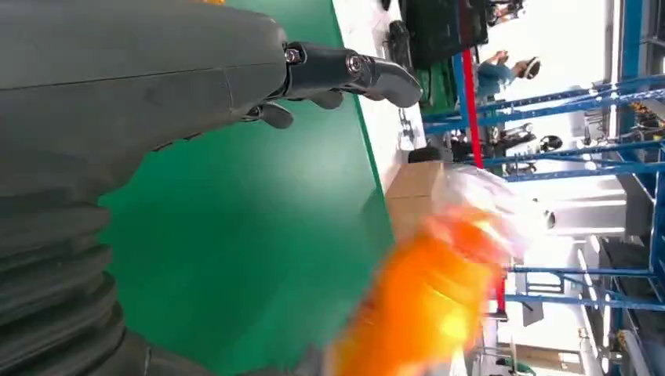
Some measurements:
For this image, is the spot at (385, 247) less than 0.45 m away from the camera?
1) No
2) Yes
1)
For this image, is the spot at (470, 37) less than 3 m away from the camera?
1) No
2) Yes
2)
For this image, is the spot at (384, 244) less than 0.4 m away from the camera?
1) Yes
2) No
2)
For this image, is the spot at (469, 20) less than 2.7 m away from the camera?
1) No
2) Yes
2)
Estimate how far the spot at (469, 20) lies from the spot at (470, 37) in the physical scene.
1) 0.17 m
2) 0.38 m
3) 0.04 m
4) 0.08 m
4)
